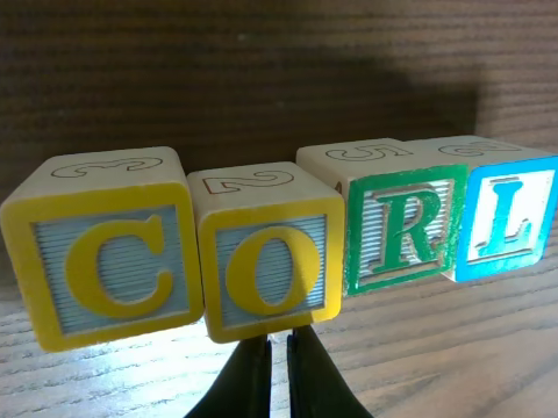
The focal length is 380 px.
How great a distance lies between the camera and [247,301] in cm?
7.3

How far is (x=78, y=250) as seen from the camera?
6.3 centimetres

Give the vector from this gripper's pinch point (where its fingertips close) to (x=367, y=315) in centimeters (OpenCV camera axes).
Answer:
(3.2, 0.3, 3.5)

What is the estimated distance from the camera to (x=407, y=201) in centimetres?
8.0

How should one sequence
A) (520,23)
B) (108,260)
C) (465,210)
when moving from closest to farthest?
1. (108,260)
2. (465,210)
3. (520,23)

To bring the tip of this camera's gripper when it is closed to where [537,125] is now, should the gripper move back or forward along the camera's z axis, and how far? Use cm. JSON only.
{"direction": "forward", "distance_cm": 3.0}

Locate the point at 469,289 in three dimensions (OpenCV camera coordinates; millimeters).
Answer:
(72, 31, 142)

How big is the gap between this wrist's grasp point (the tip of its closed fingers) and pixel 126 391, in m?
0.050

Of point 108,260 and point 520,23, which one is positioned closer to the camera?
point 108,260

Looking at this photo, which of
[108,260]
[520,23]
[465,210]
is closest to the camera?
[108,260]

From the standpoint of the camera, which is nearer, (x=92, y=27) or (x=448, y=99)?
(x=92, y=27)

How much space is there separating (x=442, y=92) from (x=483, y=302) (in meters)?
0.086

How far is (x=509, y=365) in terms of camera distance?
16.8cm

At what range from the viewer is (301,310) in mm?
78

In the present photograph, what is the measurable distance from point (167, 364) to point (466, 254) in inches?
3.47

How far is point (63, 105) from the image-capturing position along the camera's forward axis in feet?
0.264

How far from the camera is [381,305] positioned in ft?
0.428

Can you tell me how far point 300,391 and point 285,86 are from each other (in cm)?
6.9

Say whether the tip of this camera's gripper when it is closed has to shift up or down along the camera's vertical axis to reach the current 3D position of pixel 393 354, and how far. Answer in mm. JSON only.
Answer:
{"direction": "down", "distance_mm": 21}

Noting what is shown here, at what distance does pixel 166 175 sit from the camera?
0.067 metres

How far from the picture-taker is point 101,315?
0.221 ft

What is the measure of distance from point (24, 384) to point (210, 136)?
0.083 m

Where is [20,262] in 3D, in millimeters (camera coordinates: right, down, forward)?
(-42, 9, 60)

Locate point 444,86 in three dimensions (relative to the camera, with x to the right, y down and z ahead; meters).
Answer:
(0.048, -0.035, 0.109)

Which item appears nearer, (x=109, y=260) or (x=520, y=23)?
(x=109, y=260)

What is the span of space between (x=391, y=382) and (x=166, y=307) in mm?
111

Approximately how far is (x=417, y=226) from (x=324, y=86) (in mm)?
43
